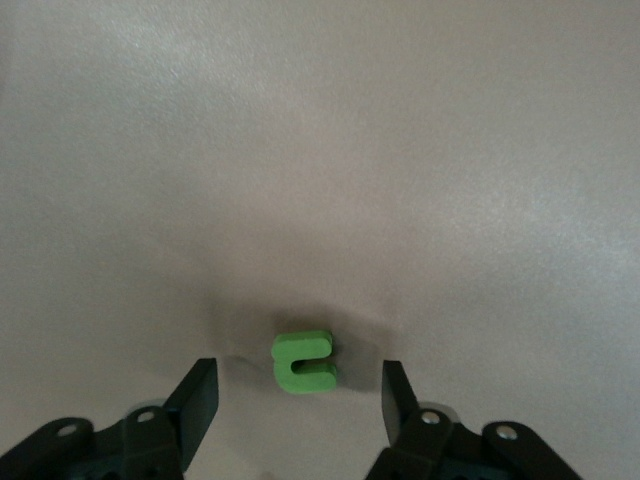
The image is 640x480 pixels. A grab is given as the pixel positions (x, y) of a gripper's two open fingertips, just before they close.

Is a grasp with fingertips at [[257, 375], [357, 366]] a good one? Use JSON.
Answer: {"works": true}

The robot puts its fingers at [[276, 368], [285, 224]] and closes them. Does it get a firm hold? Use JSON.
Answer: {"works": false, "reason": "finger_hits_object"}

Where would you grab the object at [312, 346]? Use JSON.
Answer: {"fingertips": [[249, 367], [362, 353]]}

